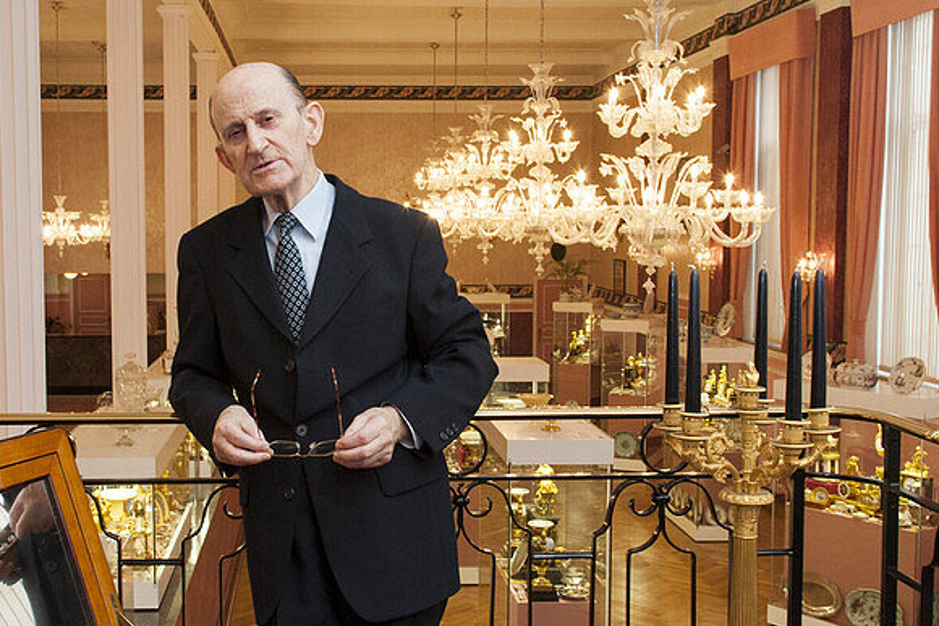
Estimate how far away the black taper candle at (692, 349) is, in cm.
202.9
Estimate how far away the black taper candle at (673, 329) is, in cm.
216.4
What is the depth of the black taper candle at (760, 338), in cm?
210.2
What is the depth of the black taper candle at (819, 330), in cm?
209.3
